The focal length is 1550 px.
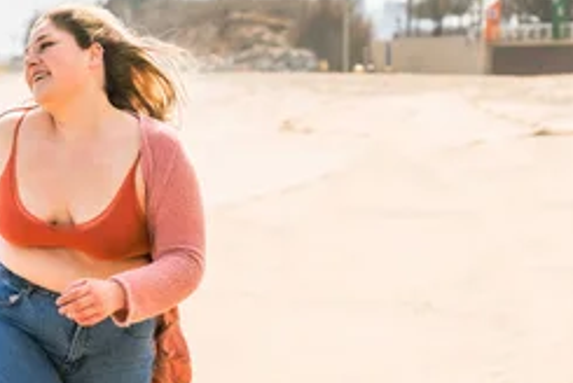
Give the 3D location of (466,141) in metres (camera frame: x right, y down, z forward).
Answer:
(1.95, -0.55, 17.10)

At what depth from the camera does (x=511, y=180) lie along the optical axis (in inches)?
537

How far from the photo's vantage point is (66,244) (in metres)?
3.19

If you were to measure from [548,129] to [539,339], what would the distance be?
387 inches

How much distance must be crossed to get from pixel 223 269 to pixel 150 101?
24.1 ft

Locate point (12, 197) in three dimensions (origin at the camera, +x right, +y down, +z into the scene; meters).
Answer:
(-0.58, 0.01, 3.24)

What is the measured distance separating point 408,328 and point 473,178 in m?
5.49

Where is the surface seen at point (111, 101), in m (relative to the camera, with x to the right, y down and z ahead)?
(-0.39, -0.20, 3.40)

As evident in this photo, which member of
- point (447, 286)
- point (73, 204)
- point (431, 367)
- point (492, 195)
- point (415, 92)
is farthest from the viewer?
point (415, 92)

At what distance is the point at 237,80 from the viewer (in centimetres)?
5071

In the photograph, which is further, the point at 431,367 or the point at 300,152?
the point at 300,152

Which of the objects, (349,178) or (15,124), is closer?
(15,124)

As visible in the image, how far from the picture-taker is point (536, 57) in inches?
2097

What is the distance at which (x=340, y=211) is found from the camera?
42.1 feet

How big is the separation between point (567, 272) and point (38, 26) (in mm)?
6772

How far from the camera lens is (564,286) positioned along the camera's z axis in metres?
9.22

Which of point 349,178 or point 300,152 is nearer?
point 349,178

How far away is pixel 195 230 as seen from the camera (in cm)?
324

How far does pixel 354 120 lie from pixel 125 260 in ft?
69.0

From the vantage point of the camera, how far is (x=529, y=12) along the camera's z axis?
79.9 m

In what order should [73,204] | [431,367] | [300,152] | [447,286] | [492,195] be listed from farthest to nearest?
[300,152], [492,195], [447,286], [431,367], [73,204]

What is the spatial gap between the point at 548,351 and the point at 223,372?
156 centimetres

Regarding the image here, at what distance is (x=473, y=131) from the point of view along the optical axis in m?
18.6
